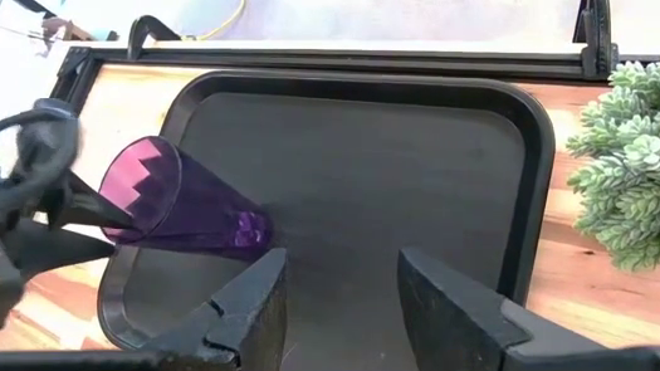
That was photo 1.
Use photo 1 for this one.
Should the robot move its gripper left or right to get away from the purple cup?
right
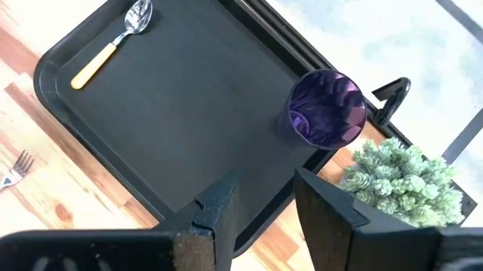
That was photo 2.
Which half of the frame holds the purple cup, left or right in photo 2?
right
